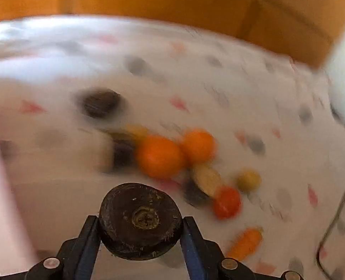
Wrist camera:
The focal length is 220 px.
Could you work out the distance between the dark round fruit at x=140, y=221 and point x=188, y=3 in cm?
43.5
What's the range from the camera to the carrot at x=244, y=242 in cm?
17.9
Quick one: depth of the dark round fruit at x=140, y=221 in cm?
10.3
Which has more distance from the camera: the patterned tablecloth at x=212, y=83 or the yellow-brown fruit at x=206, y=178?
patterned tablecloth
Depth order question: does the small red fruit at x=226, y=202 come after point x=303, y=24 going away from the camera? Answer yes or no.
no
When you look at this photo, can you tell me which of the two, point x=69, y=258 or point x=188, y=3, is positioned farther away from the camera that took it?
point x=188, y=3
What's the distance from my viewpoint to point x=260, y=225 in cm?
21.5
